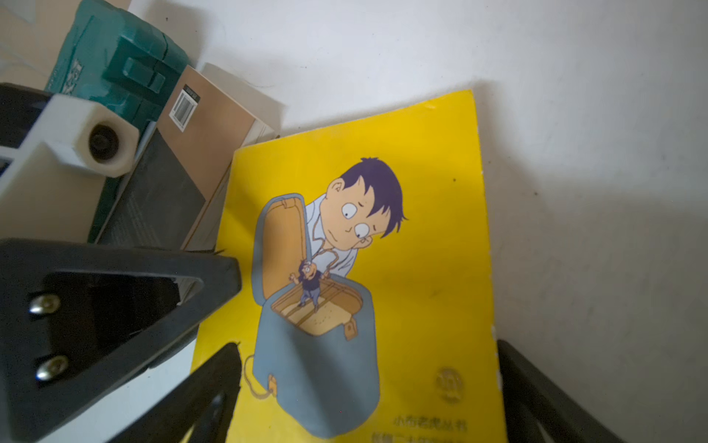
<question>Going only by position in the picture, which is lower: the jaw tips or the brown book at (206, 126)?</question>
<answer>the jaw tips</answer>
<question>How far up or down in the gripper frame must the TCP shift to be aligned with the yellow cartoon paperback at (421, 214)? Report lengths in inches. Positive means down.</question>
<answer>-1.7</answer>
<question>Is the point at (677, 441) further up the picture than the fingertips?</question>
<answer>no</answer>
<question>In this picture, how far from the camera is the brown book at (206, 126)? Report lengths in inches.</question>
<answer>7.4</answer>
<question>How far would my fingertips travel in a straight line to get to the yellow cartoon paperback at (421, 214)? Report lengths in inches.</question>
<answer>2.3</answer>
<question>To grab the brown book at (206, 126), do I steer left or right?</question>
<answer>left</answer>
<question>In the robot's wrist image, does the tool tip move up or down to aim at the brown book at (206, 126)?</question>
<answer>up</answer>
